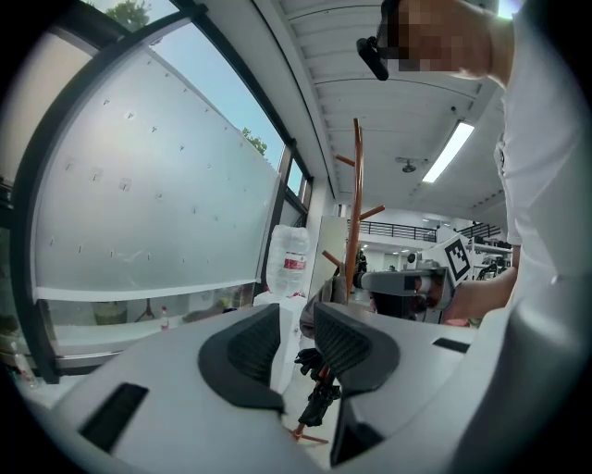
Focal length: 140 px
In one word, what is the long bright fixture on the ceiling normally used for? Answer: Lighting
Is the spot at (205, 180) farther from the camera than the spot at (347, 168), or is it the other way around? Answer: The more distant is the spot at (347, 168).
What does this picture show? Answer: A fisheye view past a gripper's dark jaws shows a bright room with large windows, a wooden stand, a big clear plastic bottle and a person in a white shirt holding a device with a black-and-white marker.
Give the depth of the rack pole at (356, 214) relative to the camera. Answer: That's 1.5 feet.
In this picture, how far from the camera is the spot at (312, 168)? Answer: About 8.2 feet.
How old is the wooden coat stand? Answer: The photo can't show how old the coat stand is.
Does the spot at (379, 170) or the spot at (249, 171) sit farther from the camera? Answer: The spot at (379, 170), I'd say.
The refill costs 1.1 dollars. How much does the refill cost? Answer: 1.1 dollars
